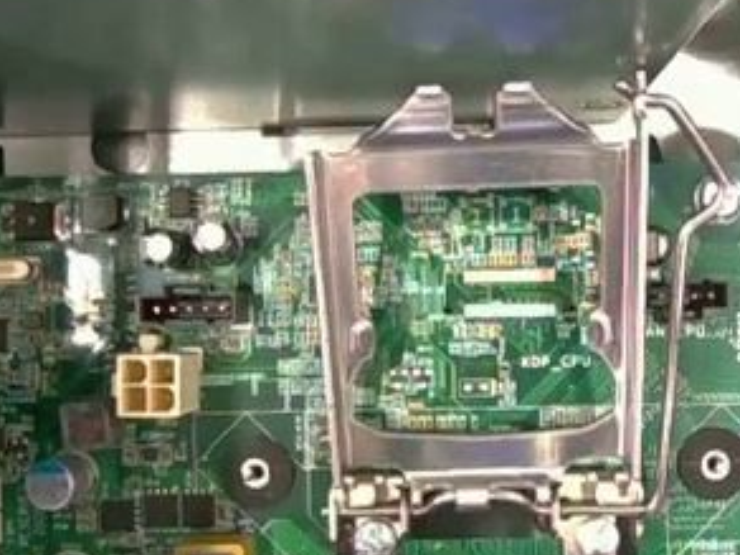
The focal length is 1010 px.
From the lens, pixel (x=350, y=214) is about 0.15 m away.
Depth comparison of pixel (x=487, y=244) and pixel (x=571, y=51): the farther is pixel (x=487, y=244).
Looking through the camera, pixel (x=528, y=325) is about 0.16 m away.
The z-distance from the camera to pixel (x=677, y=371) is 0.16 m.
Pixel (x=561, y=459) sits 0.16 m from the camera.
